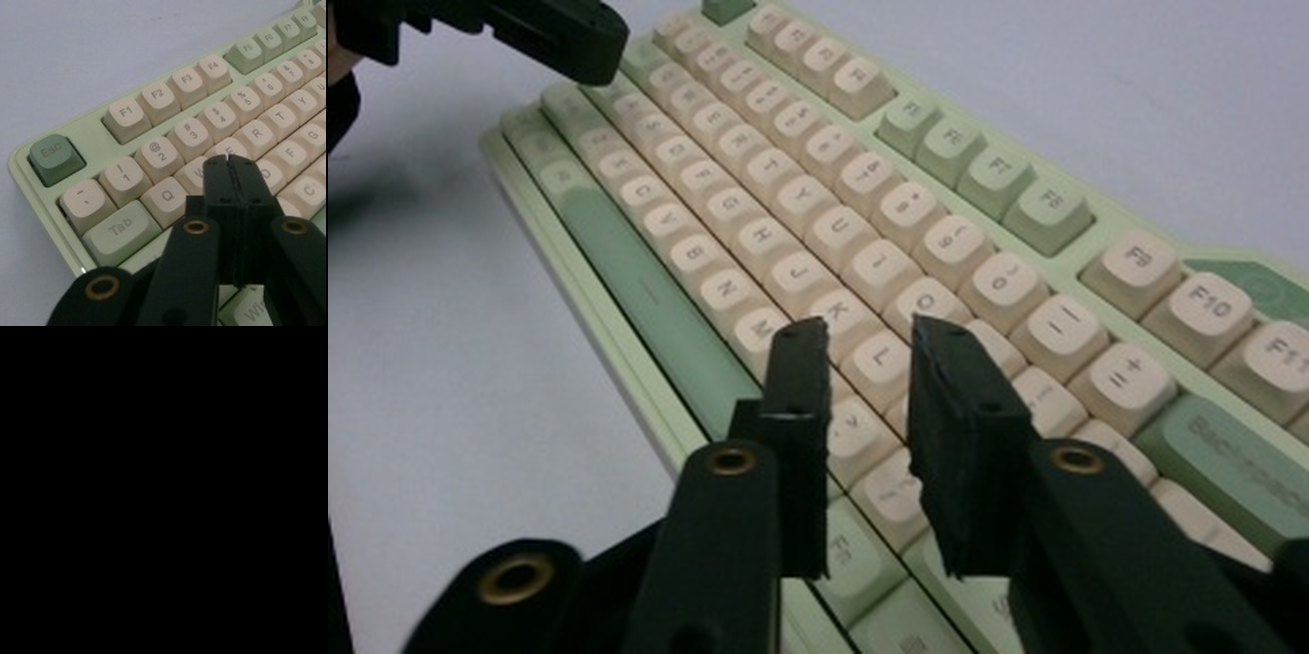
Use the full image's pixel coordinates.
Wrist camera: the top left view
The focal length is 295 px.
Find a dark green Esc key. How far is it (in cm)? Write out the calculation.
Location: (56, 158)
Edge pixels: (34, 170), (73, 146)
Apparent size = √((73 - 34)² + (170 - 146)²) = 46 px
Real size ≈ 2.0 cm
Distance = focal length × real size / apparent size = 295 × 2.0 / 46 = 12.8 cm
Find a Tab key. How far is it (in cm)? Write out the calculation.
Location: (118, 229)
Edge pixels: (92, 255), (150, 214)
Apparent size = √((150 - 92)² + (255 - 214)²) = 71 px
Real size ≈ 2.8 cm
Distance = focal length × real size / apparent size = 295 × 2.8 / 71 = 11.6 cm
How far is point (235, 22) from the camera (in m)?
0.25
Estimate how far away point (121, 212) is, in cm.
12.5
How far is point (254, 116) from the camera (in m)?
0.17
